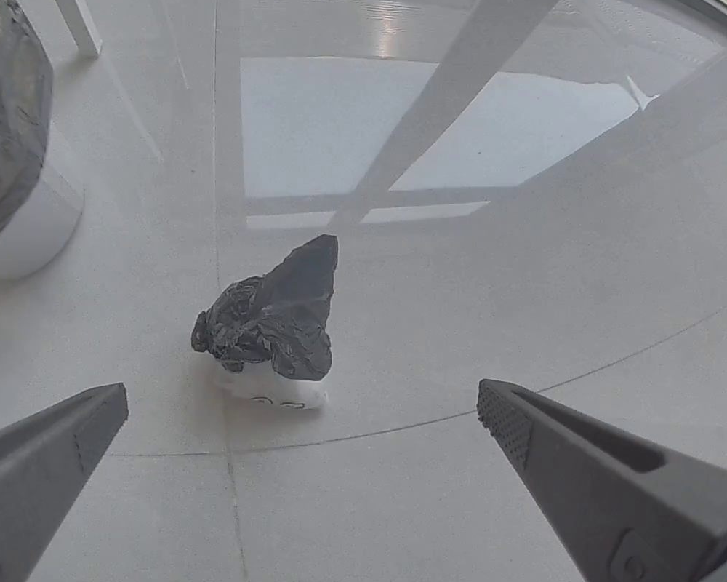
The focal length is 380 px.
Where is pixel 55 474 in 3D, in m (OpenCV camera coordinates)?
(-0.057, 0.040, 0.057)

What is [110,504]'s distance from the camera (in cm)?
30.5

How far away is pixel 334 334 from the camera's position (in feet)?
1.274

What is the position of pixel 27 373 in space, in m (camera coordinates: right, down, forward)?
(-0.329, 0.104, 0.292)

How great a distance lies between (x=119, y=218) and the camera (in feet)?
1.124

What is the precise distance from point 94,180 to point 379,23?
45.5 cm

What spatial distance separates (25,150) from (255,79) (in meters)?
0.311

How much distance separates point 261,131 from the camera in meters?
0.397

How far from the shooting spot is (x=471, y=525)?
1.314ft

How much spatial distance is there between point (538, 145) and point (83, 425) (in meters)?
0.589

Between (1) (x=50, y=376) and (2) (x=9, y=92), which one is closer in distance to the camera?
(2) (x=9, y=92)

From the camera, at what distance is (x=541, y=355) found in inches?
17.78

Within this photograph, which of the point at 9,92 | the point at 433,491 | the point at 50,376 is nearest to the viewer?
the point at 9,92

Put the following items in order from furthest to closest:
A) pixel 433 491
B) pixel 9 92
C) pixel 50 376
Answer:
1. pixel 433 491
2. pixel 50 376
3. pixel 9 92

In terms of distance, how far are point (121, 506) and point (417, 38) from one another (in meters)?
0.695

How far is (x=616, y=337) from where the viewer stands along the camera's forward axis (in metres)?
0.492

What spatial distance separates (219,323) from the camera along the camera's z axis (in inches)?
10.23

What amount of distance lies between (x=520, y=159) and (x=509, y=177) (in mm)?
38

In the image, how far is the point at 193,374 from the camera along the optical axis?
13.63 inches

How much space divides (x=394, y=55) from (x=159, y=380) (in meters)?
0.504

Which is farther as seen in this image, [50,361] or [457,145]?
[457,145]

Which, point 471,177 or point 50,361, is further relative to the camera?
point 471,177

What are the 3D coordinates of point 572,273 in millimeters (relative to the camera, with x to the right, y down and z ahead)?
(279, -13, 483)
